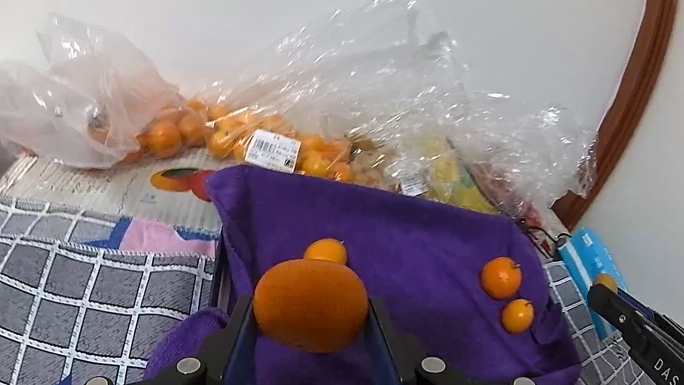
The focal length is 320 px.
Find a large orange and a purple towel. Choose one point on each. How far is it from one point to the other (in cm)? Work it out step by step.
Large orange: at (308, 305), depth ≈ 10.1 cm
Purple towel: at (419, 256), depth ≈ 29.6 cm
Offset across the image ≈ 10.7 cm
Depth offset = 29.6 - 10.1 = 19.5 cm
Straight-line distance = sqrt(offset across the image^2 + depth offset^2) = sqrt(10.7^2 + 19.5^2) = 22.2 cm
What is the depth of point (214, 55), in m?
0.336
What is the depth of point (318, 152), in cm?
32.9
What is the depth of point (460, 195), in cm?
34.9
